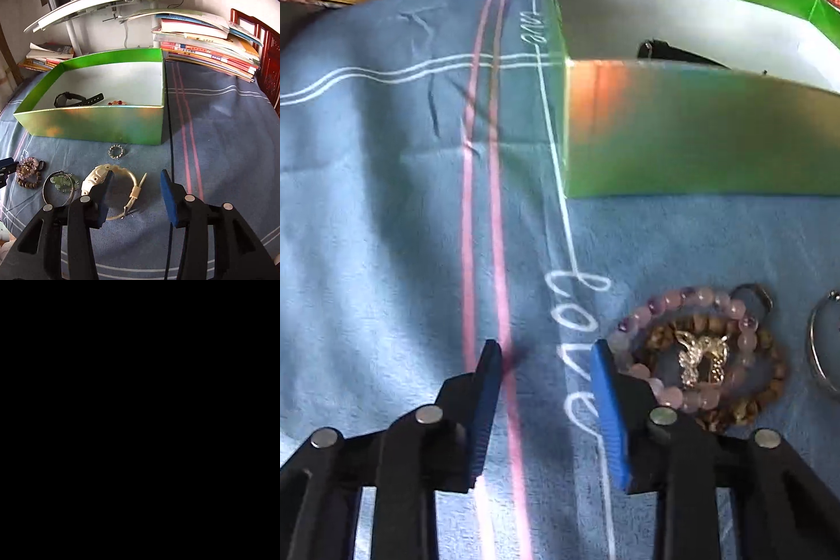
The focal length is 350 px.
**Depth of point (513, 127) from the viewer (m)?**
Roughly 0.181m from the viewpoint.

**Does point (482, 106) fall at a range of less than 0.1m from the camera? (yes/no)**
no

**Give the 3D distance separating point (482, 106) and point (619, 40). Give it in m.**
Roughly 0.127m.

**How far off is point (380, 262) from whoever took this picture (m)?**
Its depth is about 0.146m.

